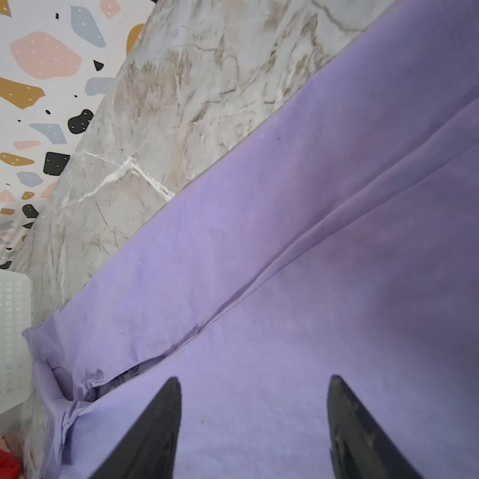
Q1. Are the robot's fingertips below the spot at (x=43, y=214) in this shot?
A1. yes

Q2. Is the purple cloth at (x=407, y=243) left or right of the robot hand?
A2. right

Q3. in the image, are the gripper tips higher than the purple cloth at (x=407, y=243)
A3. no

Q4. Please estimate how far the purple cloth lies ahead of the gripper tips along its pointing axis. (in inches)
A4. 1.5 inches

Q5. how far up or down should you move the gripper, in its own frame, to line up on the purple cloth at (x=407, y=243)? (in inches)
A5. up: 1.4 inches

